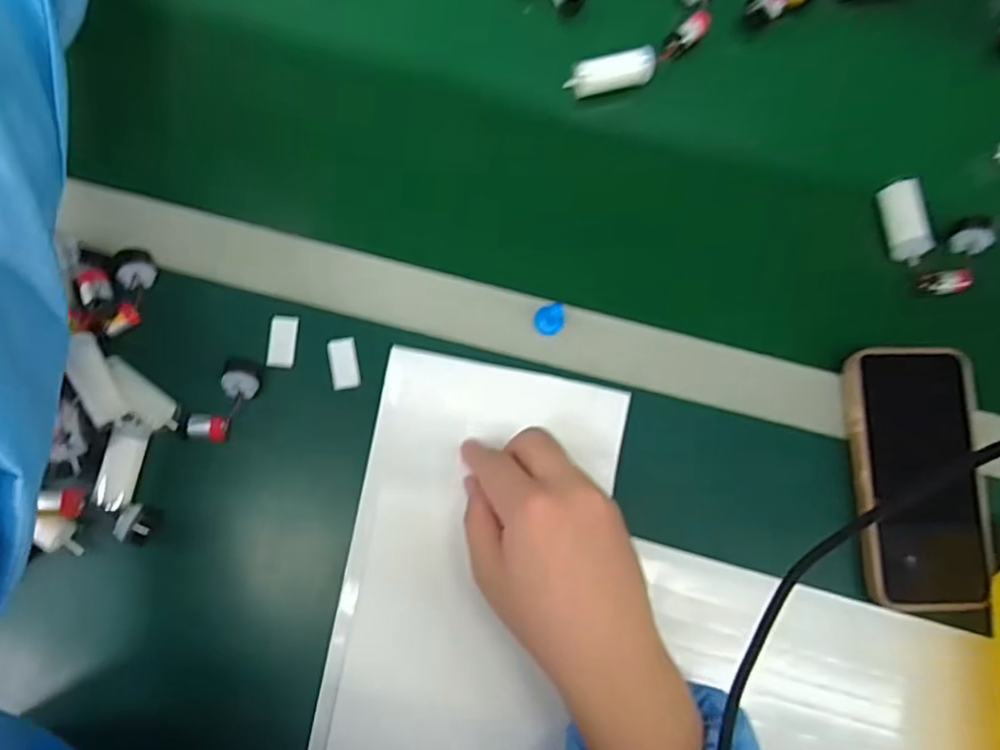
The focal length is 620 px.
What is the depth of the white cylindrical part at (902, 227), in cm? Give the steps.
Edge pixels: (894, 181), (915, 264)
Actual span ≈ 5.7 cm
Span in pixels = √((915 − 894)² + (264 − 181)²) = 86 px
Depth = focal length × actual span / span in pixels = 620 × 5.7 / 86 = 41.1 cm
